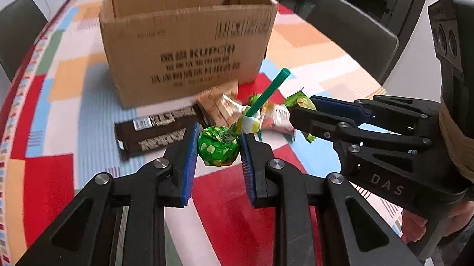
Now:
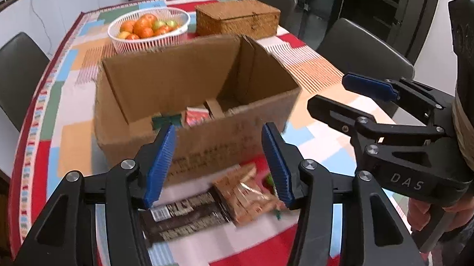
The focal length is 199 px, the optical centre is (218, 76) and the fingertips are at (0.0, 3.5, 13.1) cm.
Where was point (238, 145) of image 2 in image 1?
[221, 55]
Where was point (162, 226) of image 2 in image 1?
[141, 136]
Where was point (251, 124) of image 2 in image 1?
[233, 29]
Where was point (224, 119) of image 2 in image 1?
[208, 11]
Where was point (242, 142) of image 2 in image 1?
[225, 54]
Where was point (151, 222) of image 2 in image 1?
[131, 132]
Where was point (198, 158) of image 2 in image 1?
[184, 61]
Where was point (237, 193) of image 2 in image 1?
[219, 105]
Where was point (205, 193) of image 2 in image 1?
[188, 108]
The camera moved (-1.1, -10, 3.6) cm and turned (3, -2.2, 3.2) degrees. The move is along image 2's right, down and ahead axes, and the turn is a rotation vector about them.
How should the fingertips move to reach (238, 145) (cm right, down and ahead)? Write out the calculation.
Same point in image 1: (221, 55)
Lens distortion: small
Corrected for the turn = (221, 55) rotated by (-3, 2.2, -3.2) degrees = (228, 65)
Shift in y = 65 - 145 = -80 px
Pixels from centre = 65 - 76 = -11 px
Depth = (focal length · move down - pixels from centre · move ahead) / shift = (199 · (-10) - (-11) · 3.6) / (-80) = (-1990 - (-39.6)) / (-80) = -1950.4 / (-80) = 24.4 cm
Right of the camera ≈ 2.6 cm
Down from the camera ≈ 8.8 cm
From the fingertips = (right, down, depth) - fingertips = (2.6, 8.8, 24.4) - (0.0, 3.5, 13.1) = (2.6, 5.3, 11.3) cm
Between the fingers? no
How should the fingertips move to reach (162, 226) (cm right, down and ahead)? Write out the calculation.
Same point in image 1: (141, 136)
Lens distortion: too large to triangulate
Depth ≈ 19.2 cm
Right of the camera ≈ -7.2 cm
Down from the camera ≈ 19.2 cm
From the fingertips = (right, down, depth) - fingertips = (-7.2, 19.2, 19.2) - (0.0, 3.5, 13.1) = (-7.2, 15.7, 6.1) cm
Between the fingers? no
